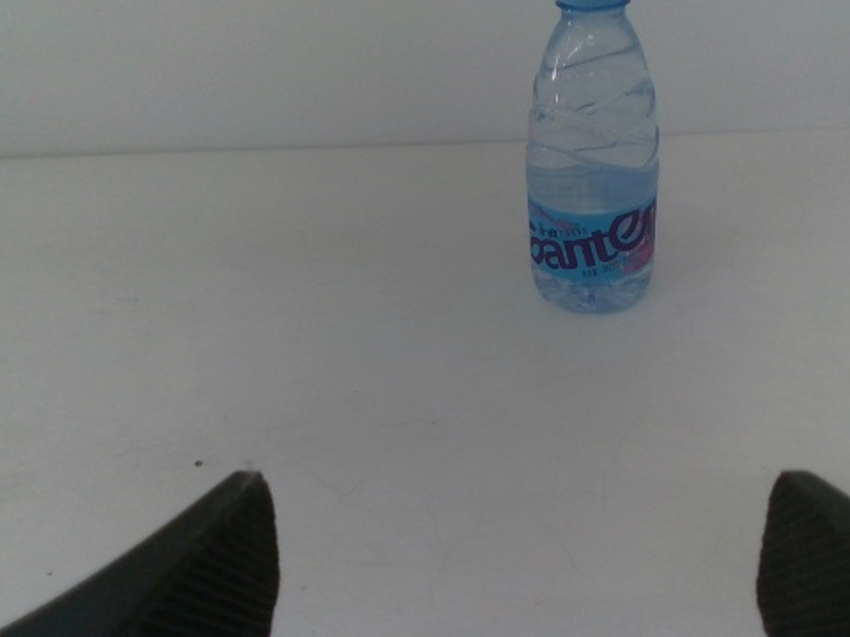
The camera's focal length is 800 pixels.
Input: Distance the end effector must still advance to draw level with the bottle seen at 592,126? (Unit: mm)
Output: 262
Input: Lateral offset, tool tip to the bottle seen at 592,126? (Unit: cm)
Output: right: 4.3
